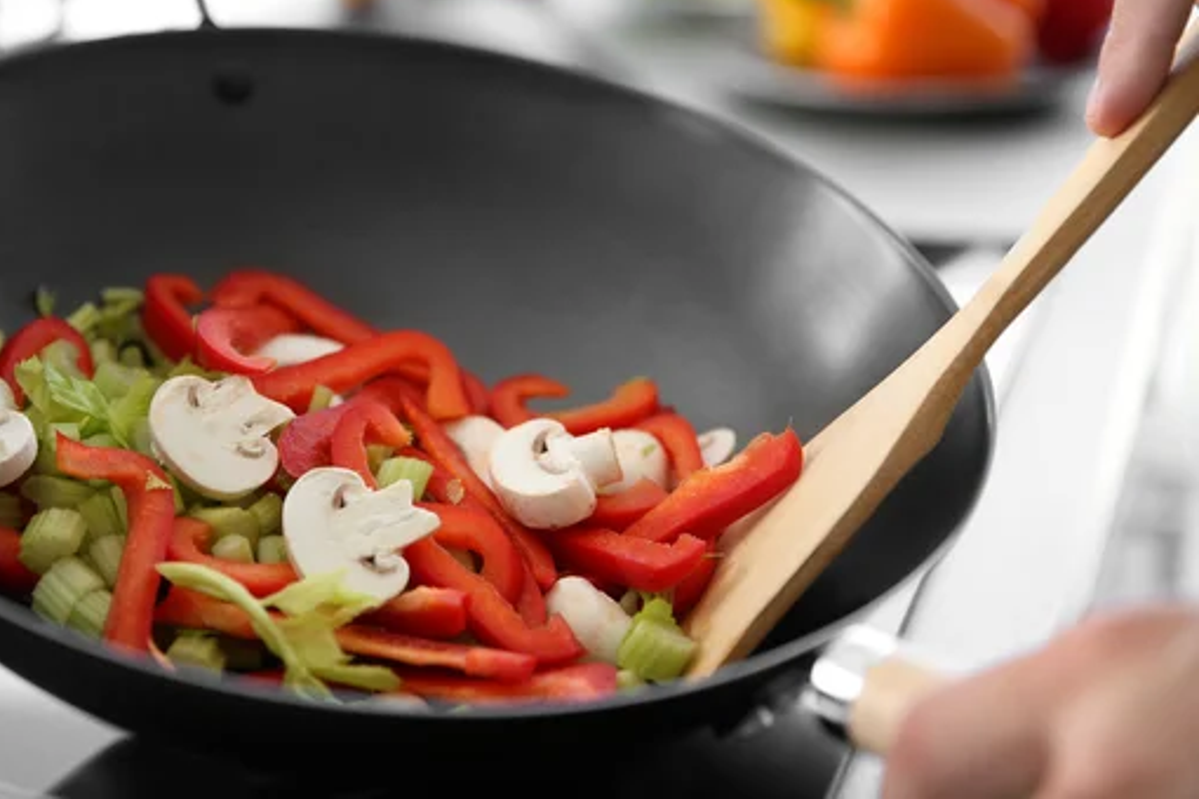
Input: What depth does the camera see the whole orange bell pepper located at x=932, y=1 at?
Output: about 45.0 inches
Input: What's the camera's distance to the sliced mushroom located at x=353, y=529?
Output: about 23.7 inches
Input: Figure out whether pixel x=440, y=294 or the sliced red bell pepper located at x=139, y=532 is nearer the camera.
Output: the sliced red bell pepper located at x=139, y=532
